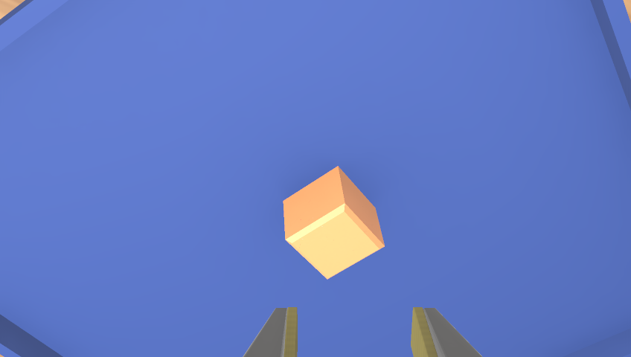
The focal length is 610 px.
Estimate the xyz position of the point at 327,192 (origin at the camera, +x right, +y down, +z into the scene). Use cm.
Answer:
(0.4, 0.4, 18.4)

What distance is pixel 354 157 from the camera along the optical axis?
7.50 inches

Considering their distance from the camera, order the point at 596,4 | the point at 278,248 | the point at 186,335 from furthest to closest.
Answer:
the point at 186,335 > the point at 278,248 > the point at 596,4

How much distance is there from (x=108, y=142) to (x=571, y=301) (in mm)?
180

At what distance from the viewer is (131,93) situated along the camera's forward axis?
6.77 inches

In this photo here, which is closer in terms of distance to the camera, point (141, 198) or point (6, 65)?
point (6, 65)

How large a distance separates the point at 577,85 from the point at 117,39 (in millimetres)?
132

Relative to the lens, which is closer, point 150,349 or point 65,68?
point 65,68

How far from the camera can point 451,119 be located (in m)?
0.185

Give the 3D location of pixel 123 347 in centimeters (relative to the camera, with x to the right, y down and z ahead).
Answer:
(-7.3, 6.5, 23.4)

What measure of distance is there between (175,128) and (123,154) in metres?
0.018

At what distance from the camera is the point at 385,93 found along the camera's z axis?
17.8 centimetres

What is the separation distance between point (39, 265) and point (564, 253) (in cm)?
18.4

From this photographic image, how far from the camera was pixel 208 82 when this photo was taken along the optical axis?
17.2 cm

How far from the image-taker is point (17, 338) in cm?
22.0

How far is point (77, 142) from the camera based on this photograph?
180 millimetres

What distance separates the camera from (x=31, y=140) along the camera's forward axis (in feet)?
0.585
